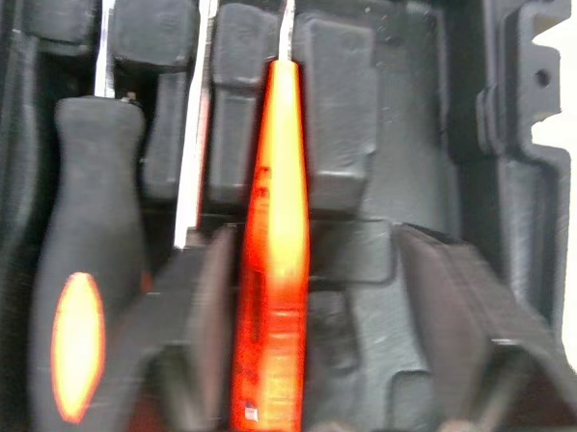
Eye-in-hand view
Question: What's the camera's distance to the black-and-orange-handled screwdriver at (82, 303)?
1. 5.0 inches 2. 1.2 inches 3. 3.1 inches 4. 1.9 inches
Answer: 3

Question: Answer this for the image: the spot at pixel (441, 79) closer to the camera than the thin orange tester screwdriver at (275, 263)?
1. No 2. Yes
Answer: 1

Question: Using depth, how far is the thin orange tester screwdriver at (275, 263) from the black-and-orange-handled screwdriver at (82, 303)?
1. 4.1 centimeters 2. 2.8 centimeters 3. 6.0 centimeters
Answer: 1

